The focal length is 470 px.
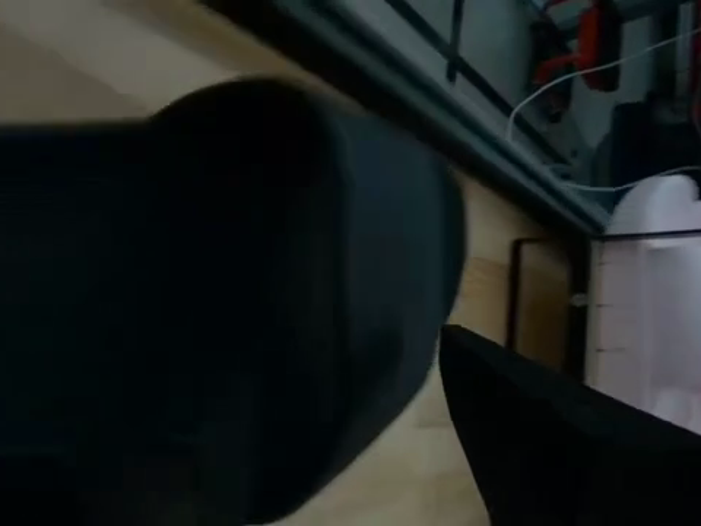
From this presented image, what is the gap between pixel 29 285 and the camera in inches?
3.65

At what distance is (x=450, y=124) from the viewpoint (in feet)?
0.71

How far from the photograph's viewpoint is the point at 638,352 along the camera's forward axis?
27.4 cm

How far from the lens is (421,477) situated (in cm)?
22.4

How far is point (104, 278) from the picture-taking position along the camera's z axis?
100 millimetres

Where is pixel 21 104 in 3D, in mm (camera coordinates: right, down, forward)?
(-77, -37, 104)

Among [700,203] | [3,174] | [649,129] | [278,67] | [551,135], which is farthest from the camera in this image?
[551,135]

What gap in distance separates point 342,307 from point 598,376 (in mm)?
247

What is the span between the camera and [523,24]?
237.8 centimetres

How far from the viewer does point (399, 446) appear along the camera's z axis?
0.21 meters

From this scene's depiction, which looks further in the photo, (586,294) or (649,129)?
(649,129)

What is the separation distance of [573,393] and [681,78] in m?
2.92

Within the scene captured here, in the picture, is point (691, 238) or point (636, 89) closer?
point (691, 238)

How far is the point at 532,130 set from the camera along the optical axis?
2447mm

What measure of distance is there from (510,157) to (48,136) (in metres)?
0.22

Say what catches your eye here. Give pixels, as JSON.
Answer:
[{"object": "slide", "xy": [136, 294]}]

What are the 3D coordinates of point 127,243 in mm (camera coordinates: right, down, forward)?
(-50, -4, 102)

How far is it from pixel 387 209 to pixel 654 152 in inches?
102.52
